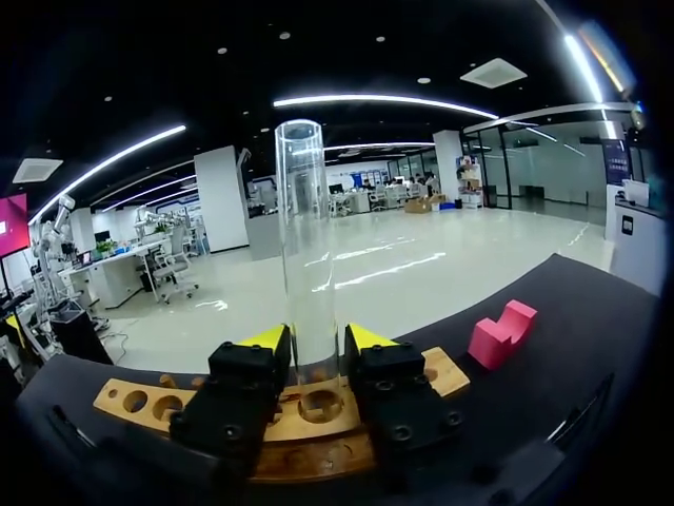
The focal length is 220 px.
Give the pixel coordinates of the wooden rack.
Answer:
[147,404]

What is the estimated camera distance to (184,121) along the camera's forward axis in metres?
2.897

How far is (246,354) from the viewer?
71mm

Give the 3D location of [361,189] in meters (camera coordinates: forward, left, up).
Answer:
(5.807, -1.024, 1.516)

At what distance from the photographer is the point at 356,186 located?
579.5 cm

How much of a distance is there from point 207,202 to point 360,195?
388.8cm

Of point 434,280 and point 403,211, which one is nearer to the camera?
point 434,280

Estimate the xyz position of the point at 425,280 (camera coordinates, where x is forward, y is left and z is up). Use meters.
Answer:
(2.119, -1.060, -0.366)

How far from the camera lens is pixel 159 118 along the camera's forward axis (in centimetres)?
249.8

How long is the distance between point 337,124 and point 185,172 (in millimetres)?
4084

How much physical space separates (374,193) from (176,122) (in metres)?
5.029

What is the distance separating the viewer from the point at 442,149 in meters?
5.148

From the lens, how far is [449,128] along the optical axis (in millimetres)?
4949

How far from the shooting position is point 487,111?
3.492m

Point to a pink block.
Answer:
[500, 329]

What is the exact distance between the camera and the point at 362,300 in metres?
1.974

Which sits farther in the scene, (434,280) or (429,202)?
(429,202)

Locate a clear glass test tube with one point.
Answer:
(308, 241)

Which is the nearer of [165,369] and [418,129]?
[165,369]

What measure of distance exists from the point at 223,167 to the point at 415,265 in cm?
434.8
